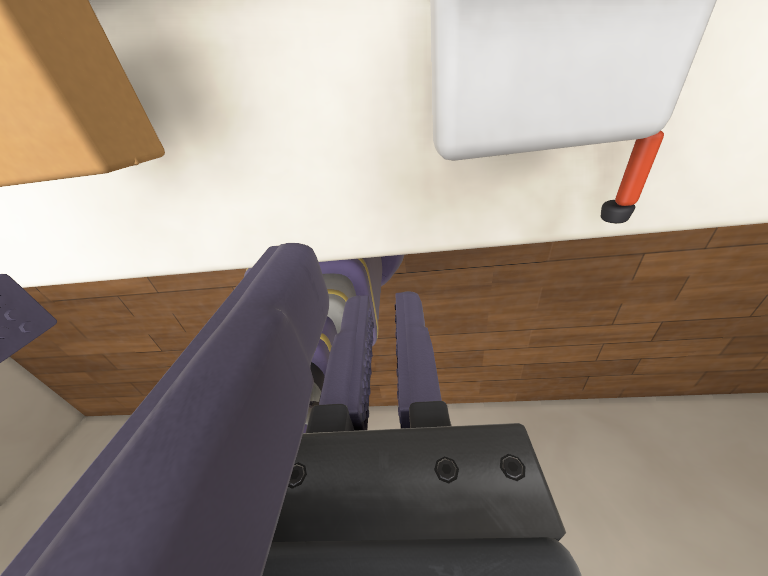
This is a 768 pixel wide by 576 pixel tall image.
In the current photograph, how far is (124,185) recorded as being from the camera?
0.821ft

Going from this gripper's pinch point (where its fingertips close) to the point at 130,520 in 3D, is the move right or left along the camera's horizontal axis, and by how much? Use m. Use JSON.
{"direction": "left", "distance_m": 0.019}

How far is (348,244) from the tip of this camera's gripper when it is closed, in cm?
15.7

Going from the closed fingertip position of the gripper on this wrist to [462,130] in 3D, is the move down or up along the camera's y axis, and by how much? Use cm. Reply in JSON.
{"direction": "up", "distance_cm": 9.1}

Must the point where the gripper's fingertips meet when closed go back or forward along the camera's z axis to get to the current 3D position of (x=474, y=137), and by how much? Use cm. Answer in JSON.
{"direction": "forward", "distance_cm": 2.0}

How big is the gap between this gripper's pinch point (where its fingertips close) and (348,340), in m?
0.031

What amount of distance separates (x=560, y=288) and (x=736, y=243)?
0.592 metres

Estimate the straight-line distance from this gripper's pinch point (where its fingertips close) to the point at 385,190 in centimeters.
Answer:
14.7

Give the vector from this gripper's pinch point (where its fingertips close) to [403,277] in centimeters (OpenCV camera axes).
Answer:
(8.0, -5.2, 104.4)

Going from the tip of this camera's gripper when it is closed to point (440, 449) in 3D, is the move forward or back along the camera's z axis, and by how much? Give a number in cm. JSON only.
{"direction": "back", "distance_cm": 6.9}

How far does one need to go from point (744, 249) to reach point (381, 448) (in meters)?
1.659

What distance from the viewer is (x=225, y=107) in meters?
0.214

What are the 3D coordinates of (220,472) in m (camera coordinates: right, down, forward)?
(-0.015, 0.017, 0.026)

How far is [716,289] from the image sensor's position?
1.151 m

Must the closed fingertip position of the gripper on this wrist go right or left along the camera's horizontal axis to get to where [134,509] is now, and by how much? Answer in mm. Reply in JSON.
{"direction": "left", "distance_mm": 19}

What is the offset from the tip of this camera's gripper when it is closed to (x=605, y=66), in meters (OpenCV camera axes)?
(0.102, -0.111, 0.002)

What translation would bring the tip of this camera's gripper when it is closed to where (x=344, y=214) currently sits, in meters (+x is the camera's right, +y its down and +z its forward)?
(-0.036, -0.075, 0.128)

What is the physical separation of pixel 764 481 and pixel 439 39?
2124 mm

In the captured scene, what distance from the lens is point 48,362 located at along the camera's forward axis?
1.584 meters

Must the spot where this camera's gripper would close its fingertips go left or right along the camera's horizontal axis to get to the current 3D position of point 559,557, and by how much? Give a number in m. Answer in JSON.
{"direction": "right", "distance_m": 0.028}
